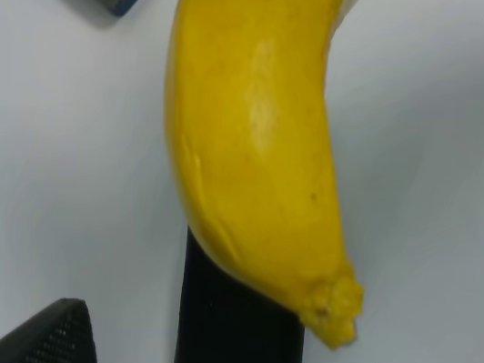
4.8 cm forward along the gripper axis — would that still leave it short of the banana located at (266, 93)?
no
